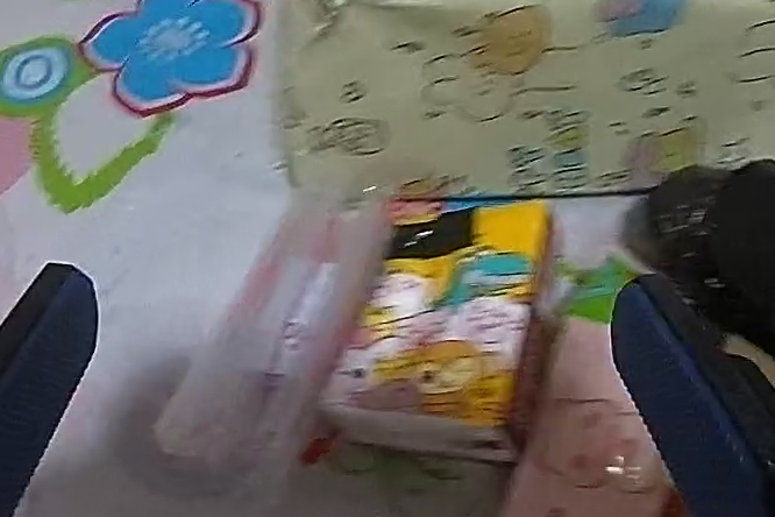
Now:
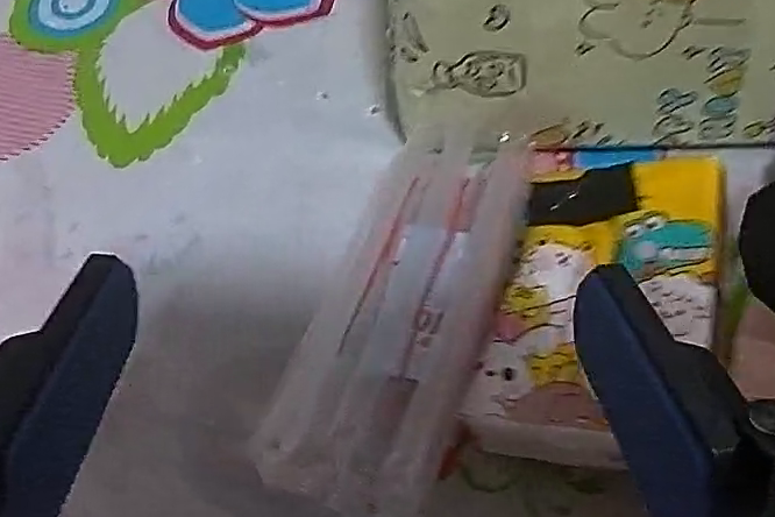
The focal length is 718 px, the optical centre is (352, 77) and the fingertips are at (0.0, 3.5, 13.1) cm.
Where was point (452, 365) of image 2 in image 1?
[312, 365]
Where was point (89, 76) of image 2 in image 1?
[44, 137]
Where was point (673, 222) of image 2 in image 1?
[498, 255]
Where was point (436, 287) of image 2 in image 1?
[303, 305]
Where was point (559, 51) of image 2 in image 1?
[411, 117]
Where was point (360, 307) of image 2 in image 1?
[244, 320]
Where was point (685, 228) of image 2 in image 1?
[508, 259]
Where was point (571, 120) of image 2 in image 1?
[435, 174]
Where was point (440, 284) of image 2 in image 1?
[306, 303]
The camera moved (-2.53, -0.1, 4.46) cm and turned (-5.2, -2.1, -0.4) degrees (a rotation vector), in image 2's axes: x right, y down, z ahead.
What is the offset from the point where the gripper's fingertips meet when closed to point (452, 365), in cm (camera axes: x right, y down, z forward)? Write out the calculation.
In image 1: (312, 365)
Lens distortion: large, but it has little effect on this depth
Corrected for the turn = (312, 365) rotated by (5.2, 2.1, 0.4) degrees = (337, 291)
Disparity in x = 337 − 452 = -115 px
Pixels from centre = 337 − 352 = -15 px
Depth = (focal length × move right − pixels from centre × move ahead) ÷ disparity = (718 × (-2.53) − (-15) × 4.46) ÷ (-115) = (-1816.54 − (-66.9)) ÷ (-115) = -1749.64 ÷ (-115) = 15.2 cm
Right of the camera ≈ 2.3 cm
Down from the camera ≈ 6.5 cm
From the fingertips = (right, down, depth) − fingertips = (2.3, 6.5, 15.2) − (0.0, 3.5, 13.1) = (2.3, 3.0, 2.1) cm
Between the fingers? no
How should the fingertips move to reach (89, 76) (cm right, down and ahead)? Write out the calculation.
In image 1: (44, 137)
Lens distortion: too large to triangulate
Depth by eye ≈ 23.3 cm
Right of the camera ≈ -9.0 cm
Down from the camera ≈ 0.0 cm
From the fingertips = (right, down, depth) − fingertips = (-9.0, 0.0, 23.3) − (0.0, 3.5, 13.1) = (-9.0, -3.5, 10.2) cm
Between the fingers? no
